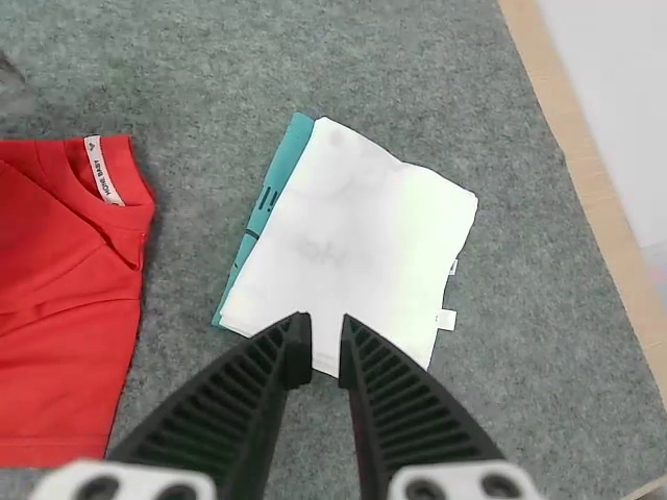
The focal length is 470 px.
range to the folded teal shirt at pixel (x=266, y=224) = 32.0 centimetres
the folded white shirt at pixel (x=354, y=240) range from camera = 33.0 centimetres
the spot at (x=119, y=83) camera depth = 35.1 centimetres
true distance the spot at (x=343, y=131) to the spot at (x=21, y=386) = 26.0 centimetres
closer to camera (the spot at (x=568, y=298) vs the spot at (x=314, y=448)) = the spot at (x=314, y=448)
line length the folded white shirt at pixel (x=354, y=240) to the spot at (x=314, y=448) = 14.2 centimetres
